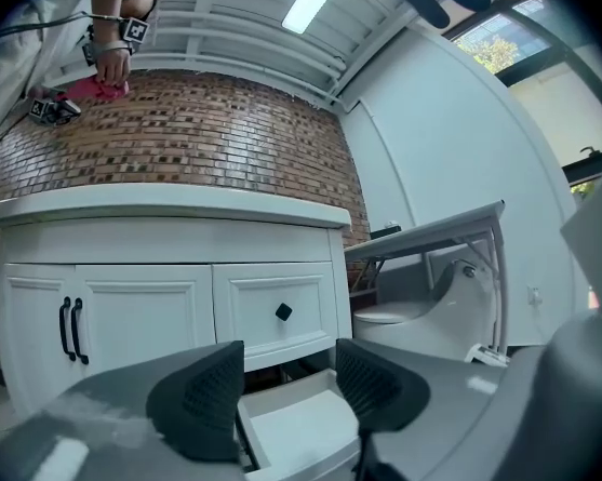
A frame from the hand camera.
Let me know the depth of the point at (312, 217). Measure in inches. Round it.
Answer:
15in
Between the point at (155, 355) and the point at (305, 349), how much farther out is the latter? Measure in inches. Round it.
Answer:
5in
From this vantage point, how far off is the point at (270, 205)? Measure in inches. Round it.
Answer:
13in
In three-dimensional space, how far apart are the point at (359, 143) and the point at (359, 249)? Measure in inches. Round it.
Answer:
49in
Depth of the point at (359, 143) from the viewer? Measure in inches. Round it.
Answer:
55in
